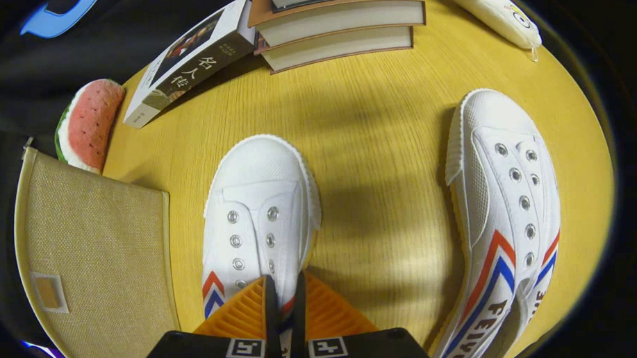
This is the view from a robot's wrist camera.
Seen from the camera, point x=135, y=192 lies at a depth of 18.0 cm.
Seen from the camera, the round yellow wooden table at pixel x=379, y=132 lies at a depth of 18.3 cm.
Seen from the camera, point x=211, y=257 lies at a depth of 14.4 cm.
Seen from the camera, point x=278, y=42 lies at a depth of 19.0 cm.
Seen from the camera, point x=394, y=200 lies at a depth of 16.6 cm.
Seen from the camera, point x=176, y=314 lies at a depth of 18.4 cm.
